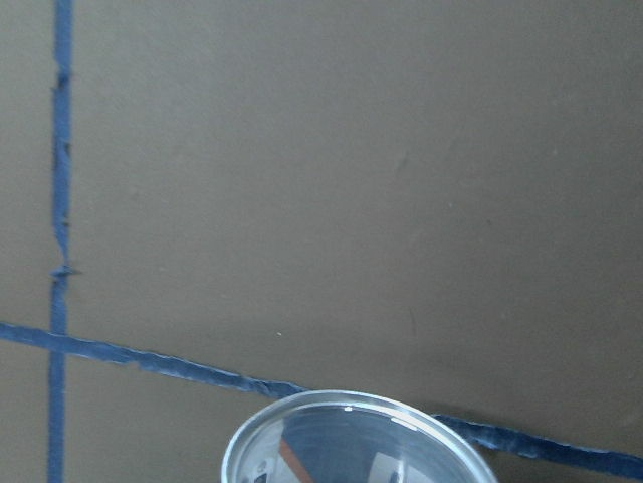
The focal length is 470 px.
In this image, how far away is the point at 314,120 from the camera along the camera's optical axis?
19.9 centimetres

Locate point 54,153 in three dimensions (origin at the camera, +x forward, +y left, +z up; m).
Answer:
(0.229, 0.131, 0.045)

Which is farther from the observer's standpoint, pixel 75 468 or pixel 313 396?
pixel 75 468

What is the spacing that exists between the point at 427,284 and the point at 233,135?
0.349 ft

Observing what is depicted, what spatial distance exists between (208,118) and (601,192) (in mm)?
164

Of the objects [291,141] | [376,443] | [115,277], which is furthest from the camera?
[115,277]

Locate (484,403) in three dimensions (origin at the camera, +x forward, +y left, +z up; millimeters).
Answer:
(193, -67, -65)

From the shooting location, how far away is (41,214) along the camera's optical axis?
234 mm

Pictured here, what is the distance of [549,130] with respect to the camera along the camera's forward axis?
179mm

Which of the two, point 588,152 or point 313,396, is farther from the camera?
point 588,152

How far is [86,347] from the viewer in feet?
0.773

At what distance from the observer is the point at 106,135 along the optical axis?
222 millimetres

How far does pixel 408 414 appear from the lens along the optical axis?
0.152 m

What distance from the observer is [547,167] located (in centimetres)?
18.0

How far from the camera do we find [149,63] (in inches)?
8.40

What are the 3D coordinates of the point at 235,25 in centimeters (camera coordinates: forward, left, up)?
(20.2, 3.7, 9.5)

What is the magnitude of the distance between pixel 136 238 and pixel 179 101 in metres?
0.068

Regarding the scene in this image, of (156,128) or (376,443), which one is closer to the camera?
(376,443)

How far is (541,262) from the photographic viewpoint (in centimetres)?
18.4

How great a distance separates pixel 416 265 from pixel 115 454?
180mm

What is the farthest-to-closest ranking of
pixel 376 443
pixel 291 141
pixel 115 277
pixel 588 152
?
pixel 115 277 > pixel 291 141 > pixel 588 152 > pixel 376 443

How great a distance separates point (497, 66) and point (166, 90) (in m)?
0.143

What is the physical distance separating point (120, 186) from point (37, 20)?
0.296 feet
